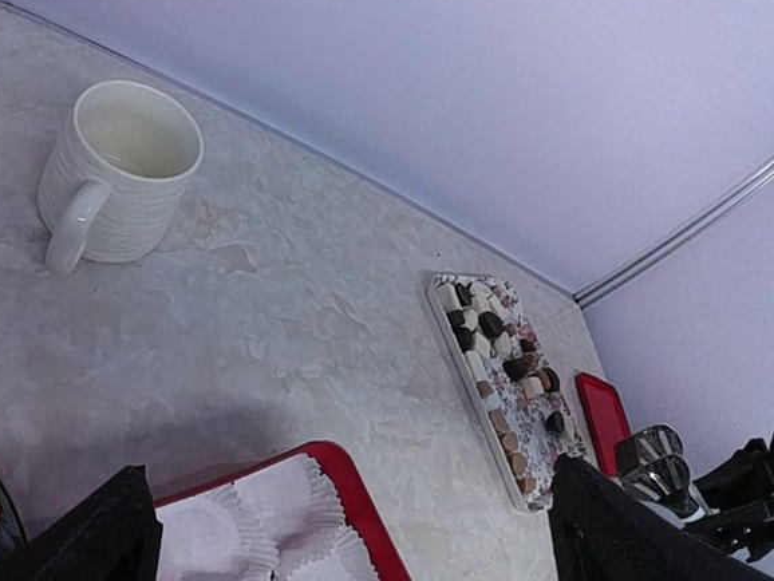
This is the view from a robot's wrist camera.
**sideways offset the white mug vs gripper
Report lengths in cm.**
Left by 16.2 cm.

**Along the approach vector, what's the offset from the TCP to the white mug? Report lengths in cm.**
25.8 cm.

